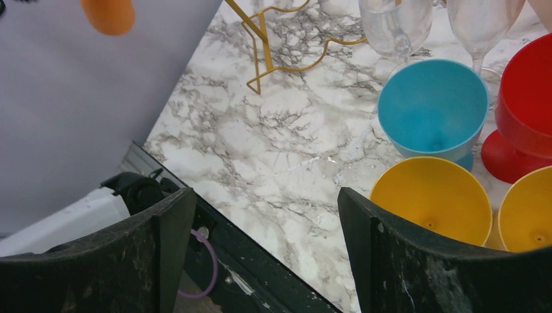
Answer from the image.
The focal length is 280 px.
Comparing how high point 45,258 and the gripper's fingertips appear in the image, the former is lower.
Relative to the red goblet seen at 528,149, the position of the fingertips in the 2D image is lower.
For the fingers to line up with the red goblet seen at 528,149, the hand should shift 201 millimeters to the right.
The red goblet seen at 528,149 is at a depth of 218 millimeters.
